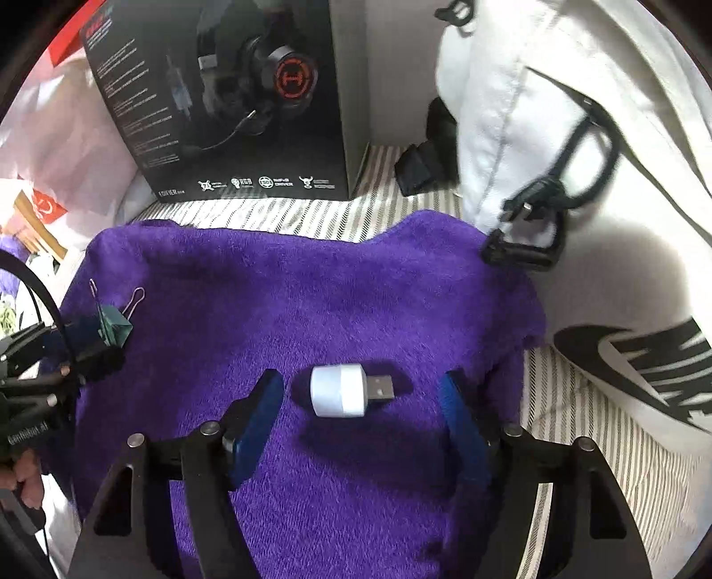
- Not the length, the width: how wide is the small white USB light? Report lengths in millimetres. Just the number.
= 23
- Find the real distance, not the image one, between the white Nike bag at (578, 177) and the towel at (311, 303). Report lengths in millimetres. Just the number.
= 131
